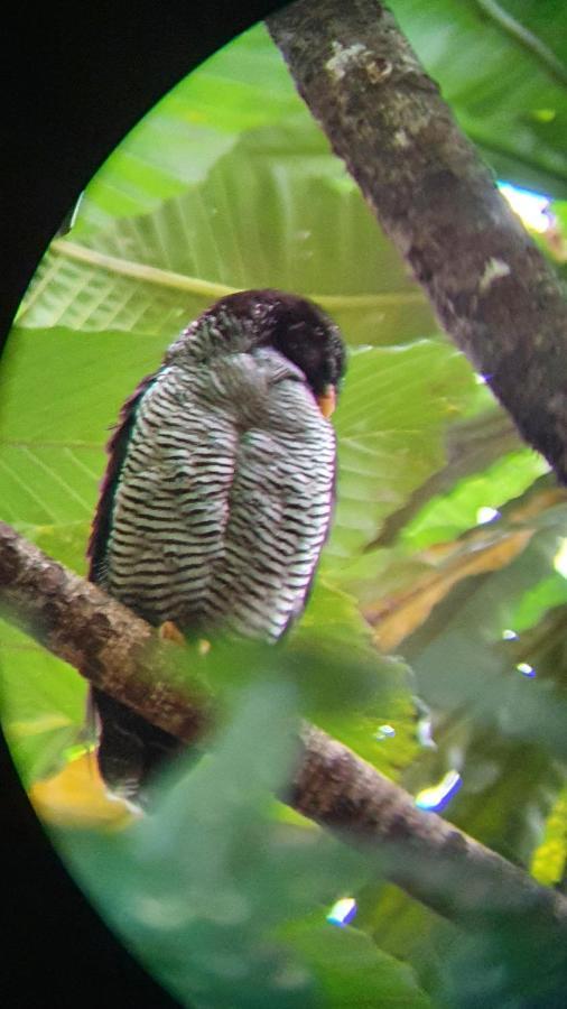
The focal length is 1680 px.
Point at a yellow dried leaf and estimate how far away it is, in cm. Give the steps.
Position in the image: (437, 588)
Edge pixels: (377, 630), (531, 529)
Size in pixels = √((531 − 377)² + (630 − 529)²) = 184 px
Real size ≈ 16.0 cm
Distance = focal length × real size / size in pixels = 1680 × 16.0 / 184 = 146.1 cm
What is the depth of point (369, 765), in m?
1.417
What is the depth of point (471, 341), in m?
1.453
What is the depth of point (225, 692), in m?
1.350
